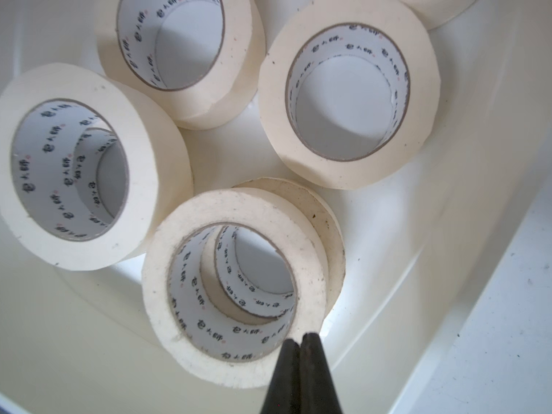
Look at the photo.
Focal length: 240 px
the cream masking-tape roll at <86, 185> approach depth from fingertips - 128 mm
Wrist-cam up/down from the tool axis toward the cream masking-tape roll at <86, 185> - up
the shallow white plastic tub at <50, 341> separation from fingertips - 223 mm
left or right from the jaws to the cream masking-tape roll at <86, 185> - left
